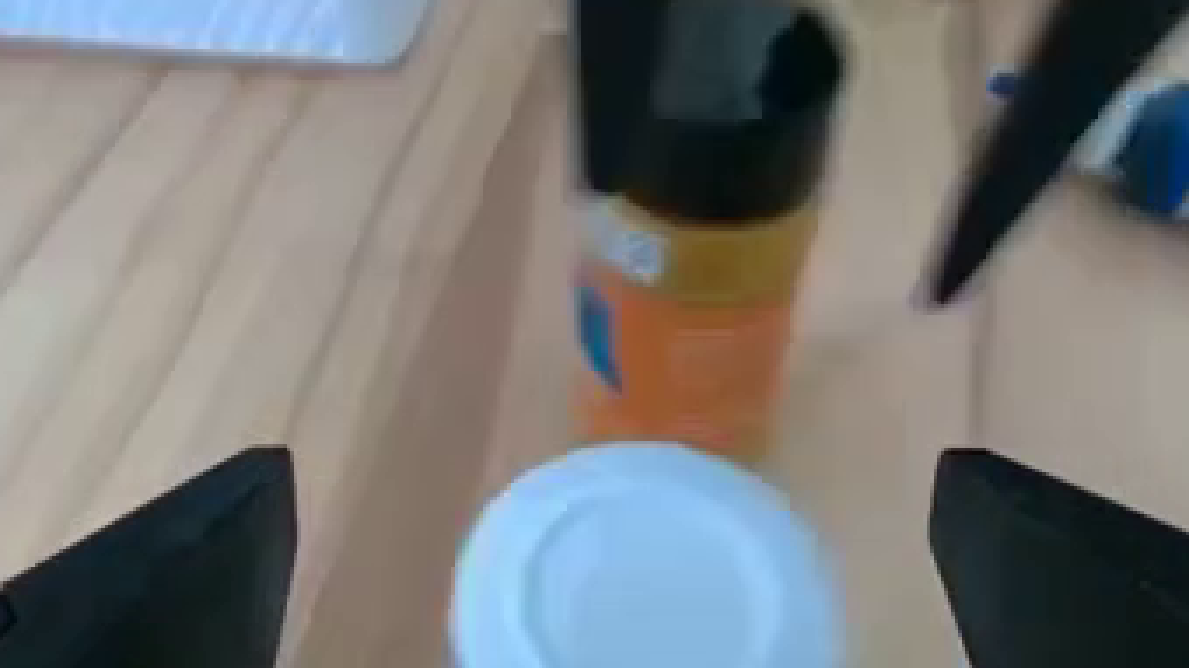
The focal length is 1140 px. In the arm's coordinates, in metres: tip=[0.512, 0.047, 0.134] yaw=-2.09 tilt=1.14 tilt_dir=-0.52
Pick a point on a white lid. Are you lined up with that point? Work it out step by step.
White lid: at (641, 634)
Where the gripper would land, going straight down: (611, 639)
Offset right in the image ≈ 0.003 m
Offset up in the image ≈ 0.001 m
Image right, in the arm's axes = (cos(yaw), sin(yaw)) = (cos(-2.09), sin(-2.09)) = (-0.496, -0.868)
Image up, in the arm's axes = (-sin(yaw), cos(yaw)) = (0.868, -0.496)
Move = offset right · image right + offset up · image up = 0.003 · (-0.496, -0.868) + 0.001 · (0.868, -0.496) = (-0.001, -0.003) m
New position = tip + move = (0.512, 0.047) + (-0.001, -0.003) = (0.511, 0.044) m
Length of the move = √((-0.001)² + (-0.003)²) = 0.003 m
Lined up (within 0.02 m)? 0.003 < 0.02, so yes
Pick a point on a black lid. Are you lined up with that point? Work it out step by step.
Black lid: at (750, 106)
Where the gripper would land, going straight down: (611, 639)
Offset right in the image ≈ 0.026 m
Offset up in the image ≈ 0.089 m
Image right, in the arm's axes = (cos(yaw), sin(yaw)) = (cos(-2.09), sin(-2.09)) = (-0.496, -0.868)
Image up, in the arm's axes = (-sin(yaw), cos(yaw)) = (0.868, -0.496)
Move = offset right · image right + offset up · image up = 0.026 · (-0.496, -0.868) + 0.089 · (0.868, -0.496) = (0.064, -0.067) m
New position = tip + move = (0.512, 0.047) + (0.064, -0.067) = (0.576, -0.020) m
Length of the move = √(0.064² + (-0.067)²) = 0.093 m
Lined up (within 0.02 m)? 0.093 ≥ 0.02, so no
